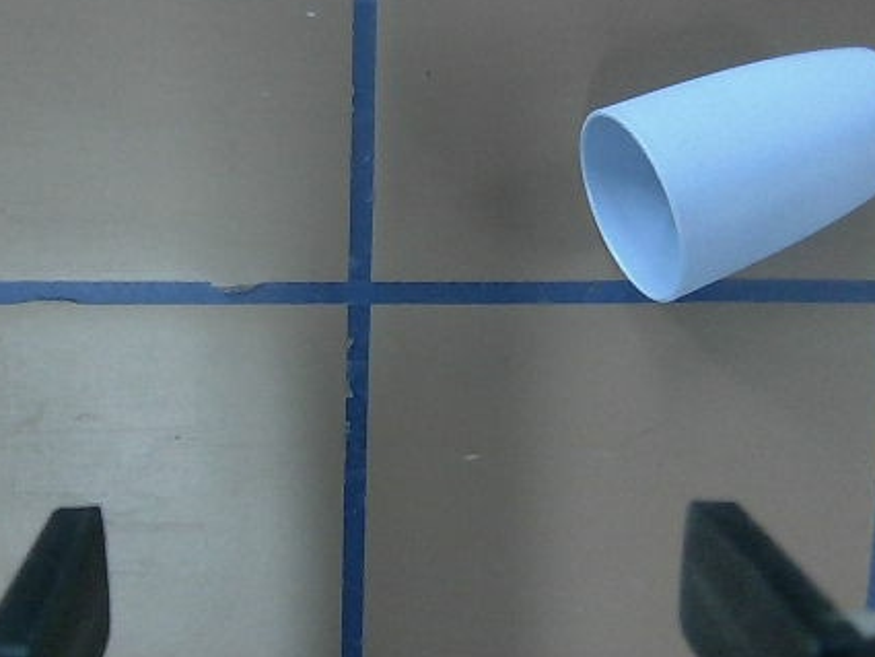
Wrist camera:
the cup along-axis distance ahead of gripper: 19 cm
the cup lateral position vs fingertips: Right 12 cm
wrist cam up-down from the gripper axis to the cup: Up 4 cm
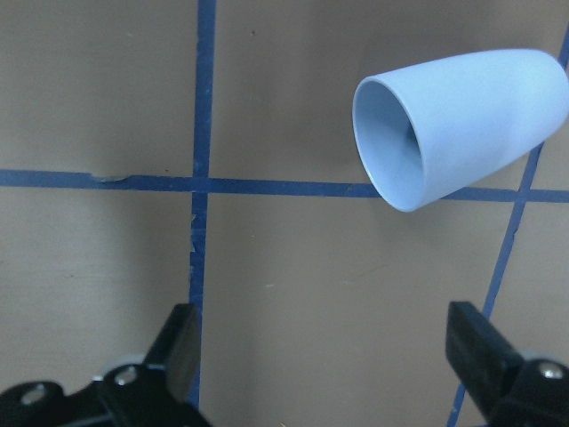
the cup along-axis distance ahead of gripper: 7 cm
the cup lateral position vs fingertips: Right 6 cm
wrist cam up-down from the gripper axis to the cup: Up 7 cm
